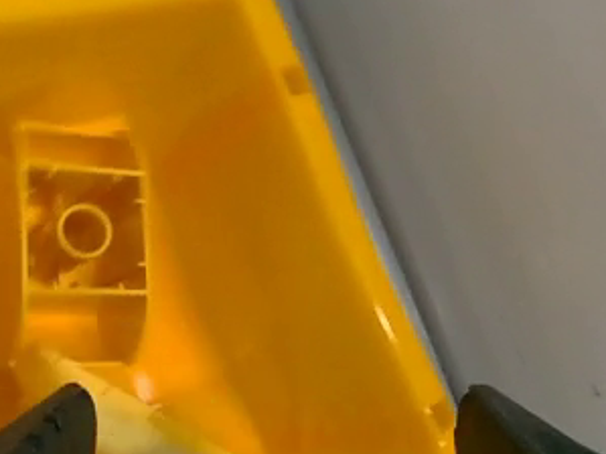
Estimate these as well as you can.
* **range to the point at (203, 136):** 22 centimetres
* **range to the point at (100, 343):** 21 centimetres
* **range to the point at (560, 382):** 31 centimetres
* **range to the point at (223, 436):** 24 centimetres
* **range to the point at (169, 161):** 23 centimetres
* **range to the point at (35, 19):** 17 centimetres
